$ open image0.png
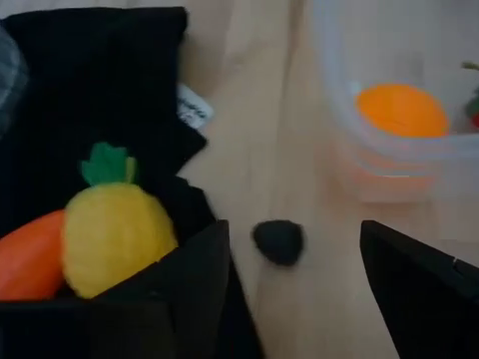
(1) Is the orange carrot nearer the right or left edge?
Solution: left
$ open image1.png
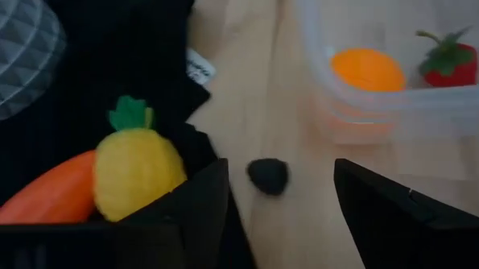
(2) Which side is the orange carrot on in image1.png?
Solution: left
